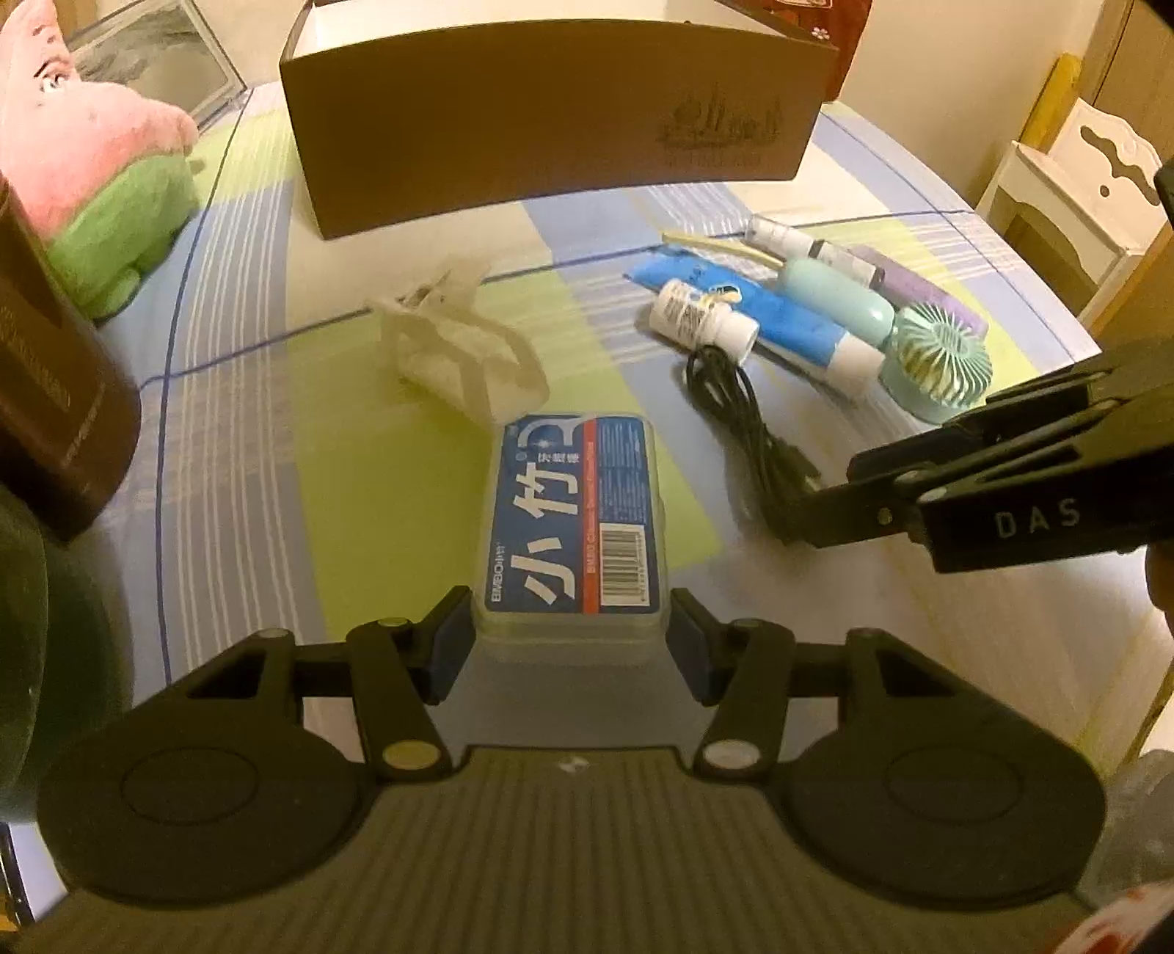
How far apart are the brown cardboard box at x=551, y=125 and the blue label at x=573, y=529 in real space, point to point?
0.242 m
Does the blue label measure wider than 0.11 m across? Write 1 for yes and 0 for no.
0
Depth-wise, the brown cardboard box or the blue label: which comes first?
the blue label
